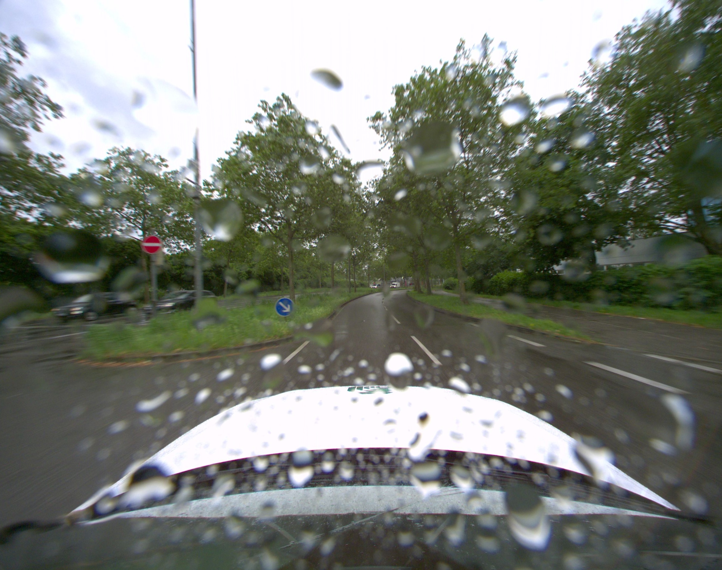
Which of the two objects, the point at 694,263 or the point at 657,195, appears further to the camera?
the point at 657,195

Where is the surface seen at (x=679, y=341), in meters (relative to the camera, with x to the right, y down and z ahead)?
(8.00, 1.46, 6.89)

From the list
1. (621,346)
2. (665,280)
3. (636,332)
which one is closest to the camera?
(621,346)

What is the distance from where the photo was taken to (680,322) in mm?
9227

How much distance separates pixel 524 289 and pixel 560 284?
200 inches

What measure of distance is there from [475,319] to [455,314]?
178 cm

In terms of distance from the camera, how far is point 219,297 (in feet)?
26.5

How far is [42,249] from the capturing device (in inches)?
784

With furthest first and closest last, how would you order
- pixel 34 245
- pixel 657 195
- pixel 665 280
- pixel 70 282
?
1. pixel 70 282
2. pixel 34 245
3. pixel 657 195
4. pixel 665 280

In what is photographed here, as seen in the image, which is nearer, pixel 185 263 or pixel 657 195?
pixel 185 263

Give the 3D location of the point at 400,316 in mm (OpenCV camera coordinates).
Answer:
(1727, 1620, 13644)

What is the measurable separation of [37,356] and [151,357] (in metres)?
3.92

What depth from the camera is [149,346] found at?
6.36 metres

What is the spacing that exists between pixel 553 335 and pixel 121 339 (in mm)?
12268

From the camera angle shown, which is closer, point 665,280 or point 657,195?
point 665,280

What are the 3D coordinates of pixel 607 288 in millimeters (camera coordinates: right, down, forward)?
(14579, 324, 16341)

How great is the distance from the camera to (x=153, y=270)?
27518 mm

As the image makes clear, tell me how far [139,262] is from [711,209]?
48.8m

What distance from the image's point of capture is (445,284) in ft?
220

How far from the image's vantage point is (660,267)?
13.3m

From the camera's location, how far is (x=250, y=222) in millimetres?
16438

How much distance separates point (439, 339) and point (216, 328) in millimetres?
6222

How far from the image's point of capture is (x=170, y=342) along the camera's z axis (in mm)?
6569
